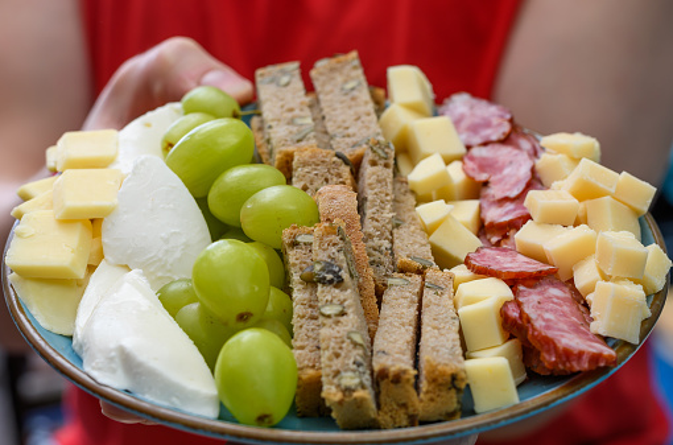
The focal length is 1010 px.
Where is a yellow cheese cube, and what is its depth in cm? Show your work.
Position in the image: (49, 247)
Opposite edges: (7, 251), (90, 246)
Size in pixels = sqrt((90 - 7)^2 + (251 - 246)^2) = 83 px
Real size ≈ 3.0 cm
Distance = focal length * real size / size in pixels = 1010 * 3.0 / 83 = 36.5 cm
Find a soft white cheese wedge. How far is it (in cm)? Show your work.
Position in the image: (145, 350)
Opposite edges: (98, 303), (215, 416)
Size in pixels = sqrt((215 - 98)^2 + (416 - 303)^2) = 163 px
Real size ≈ 5.3 cm
Distance = focal length * real size / size in pixels = 1010 * 5.3 / 163 = 32.8 cm
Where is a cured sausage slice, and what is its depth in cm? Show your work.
Position in the image: (558, 328)
Opposite edges: (519, 281), (593, 369)
Size in pixels = sqrt((593 - 519)^2 + (369 - 281)^2) = 115 px
Real size ≈ 3.8 cm
Distance = focal length * real size / size in pixels = 1010 * 3.8 / 115 = 33.4 cm
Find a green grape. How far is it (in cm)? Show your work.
Position in the image: (256, 376)
Opposite edges: (250, 328), (263, 425)
Size in pixels = sqrt((263 - 250)^2 + (425 - 328)^2) = 98 px
Real size ≈ 3.1 cm
Distance = focal length * real size / size in pixels = 1010 * 3.1 / 98 = 31.9 cm
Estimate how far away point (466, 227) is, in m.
0.408
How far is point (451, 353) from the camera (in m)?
0.331
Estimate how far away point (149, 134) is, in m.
0.430
